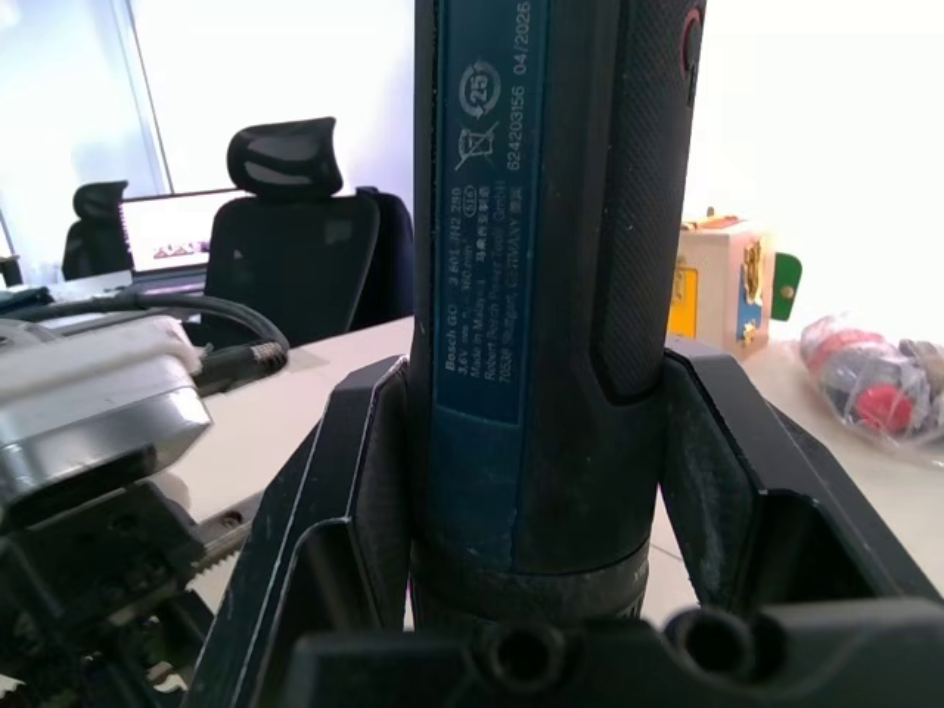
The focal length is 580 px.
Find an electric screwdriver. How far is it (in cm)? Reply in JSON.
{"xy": [555, 103], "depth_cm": 6.2}
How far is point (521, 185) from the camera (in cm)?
6.5
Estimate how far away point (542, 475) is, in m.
0.075
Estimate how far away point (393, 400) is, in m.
0.081
